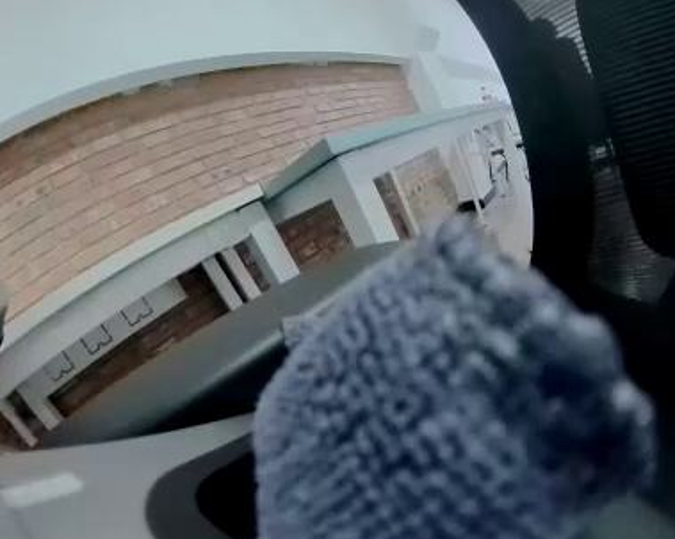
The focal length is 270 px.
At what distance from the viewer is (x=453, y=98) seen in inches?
81.28

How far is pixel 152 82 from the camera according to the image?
0.826 m

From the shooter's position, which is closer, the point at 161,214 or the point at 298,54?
the point at 161,214

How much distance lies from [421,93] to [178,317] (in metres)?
2.349

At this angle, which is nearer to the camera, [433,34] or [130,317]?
[130,317]

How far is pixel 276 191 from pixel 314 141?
1.031 m

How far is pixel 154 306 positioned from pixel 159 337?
233mm

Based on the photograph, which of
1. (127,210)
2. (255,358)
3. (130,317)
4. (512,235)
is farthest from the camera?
(512,235)

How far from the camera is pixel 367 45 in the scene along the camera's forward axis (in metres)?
1.528

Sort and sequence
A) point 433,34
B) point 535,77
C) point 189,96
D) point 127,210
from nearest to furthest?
point 535,77 → point 127,210 → point 189,96 → point 433,34

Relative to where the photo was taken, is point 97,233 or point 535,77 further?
point 97,233

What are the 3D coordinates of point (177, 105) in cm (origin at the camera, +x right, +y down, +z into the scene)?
(-66.2, -68.9, 92.6)

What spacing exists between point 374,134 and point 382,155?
0.037 meters

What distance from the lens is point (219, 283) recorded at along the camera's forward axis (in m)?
0.910

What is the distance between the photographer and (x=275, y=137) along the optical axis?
119.6 centimetres

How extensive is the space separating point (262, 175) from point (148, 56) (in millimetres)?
694

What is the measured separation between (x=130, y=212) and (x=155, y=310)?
1.331 feet

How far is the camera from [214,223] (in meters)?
0.443

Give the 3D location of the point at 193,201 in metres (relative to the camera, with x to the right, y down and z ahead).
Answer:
(-0.555, -0.265, 0.950)

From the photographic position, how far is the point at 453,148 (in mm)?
2094

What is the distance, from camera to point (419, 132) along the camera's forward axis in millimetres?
482

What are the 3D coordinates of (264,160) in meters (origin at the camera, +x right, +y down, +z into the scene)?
(-0.328, -0.494, 1.152)

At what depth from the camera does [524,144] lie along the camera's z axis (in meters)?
0.168
